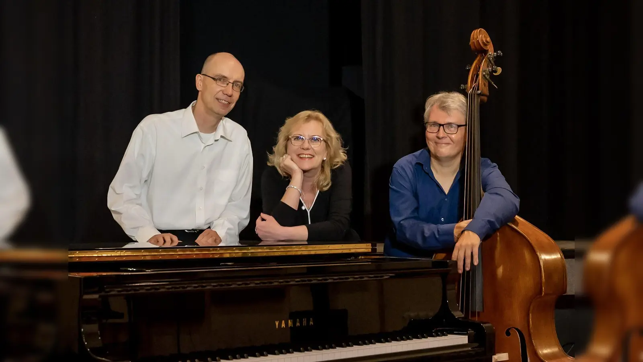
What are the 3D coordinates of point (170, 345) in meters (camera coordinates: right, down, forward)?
(-0.36, 0.39, 1.47)

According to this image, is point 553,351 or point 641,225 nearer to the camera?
point 641,225

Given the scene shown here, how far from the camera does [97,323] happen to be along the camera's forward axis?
1.40 metres

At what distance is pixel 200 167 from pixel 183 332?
152cm

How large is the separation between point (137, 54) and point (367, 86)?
1.22 meters

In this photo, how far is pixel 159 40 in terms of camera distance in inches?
109

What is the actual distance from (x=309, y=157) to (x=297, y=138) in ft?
0.35

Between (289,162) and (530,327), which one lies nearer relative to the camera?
(530,327)

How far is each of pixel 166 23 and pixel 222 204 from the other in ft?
2.87

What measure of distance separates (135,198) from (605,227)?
2.42m

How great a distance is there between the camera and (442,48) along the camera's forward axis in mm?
3574

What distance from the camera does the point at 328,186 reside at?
289cm

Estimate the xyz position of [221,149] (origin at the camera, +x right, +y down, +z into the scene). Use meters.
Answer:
(-0.49, -0.16, 2.97)

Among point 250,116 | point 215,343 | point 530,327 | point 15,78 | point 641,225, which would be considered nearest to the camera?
point 641,225

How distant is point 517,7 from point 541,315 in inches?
89.0

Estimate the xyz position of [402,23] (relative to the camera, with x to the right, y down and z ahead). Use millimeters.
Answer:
(456, -879, 3424)

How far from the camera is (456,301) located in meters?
2.06

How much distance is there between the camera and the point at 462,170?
98.7 inches

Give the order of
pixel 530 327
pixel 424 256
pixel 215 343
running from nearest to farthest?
1. pixel 215 343
2. pixel 530 327
3. pixel 424 256

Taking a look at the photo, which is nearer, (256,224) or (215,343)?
(215,343)

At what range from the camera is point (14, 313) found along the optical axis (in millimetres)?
633

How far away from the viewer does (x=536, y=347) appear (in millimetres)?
2096

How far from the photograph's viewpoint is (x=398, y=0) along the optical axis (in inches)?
133
